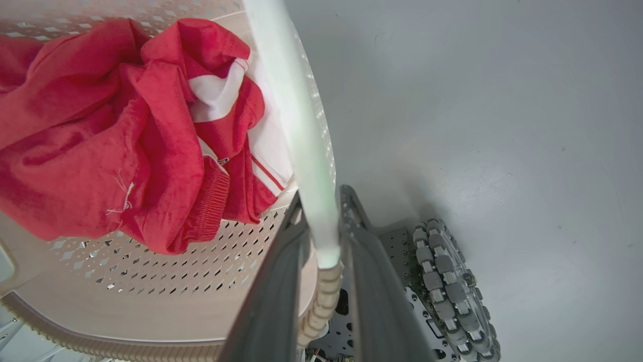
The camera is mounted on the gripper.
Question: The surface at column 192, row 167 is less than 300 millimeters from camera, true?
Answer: Yes

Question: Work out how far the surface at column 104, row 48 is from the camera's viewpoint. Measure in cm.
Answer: ~18.3 centimeters

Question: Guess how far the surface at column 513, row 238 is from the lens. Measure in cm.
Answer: ~40.4 centimeters

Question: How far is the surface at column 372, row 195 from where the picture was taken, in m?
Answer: ~0.442 meters

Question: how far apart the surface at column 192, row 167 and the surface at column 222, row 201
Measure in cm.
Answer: ~4.3 centimeters

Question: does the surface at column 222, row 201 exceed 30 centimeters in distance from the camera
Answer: No

